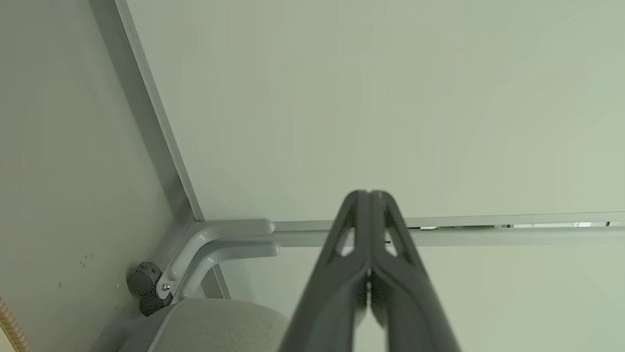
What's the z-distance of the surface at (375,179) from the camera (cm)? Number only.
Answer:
81.9
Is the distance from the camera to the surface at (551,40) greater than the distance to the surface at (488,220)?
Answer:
no
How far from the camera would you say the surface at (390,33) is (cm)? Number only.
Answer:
67.6
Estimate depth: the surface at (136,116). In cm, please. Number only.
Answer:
85.5
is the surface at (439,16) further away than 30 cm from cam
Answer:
yes
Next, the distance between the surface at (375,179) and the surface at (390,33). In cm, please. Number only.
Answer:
28.4
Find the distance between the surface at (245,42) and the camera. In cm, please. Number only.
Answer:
72.3
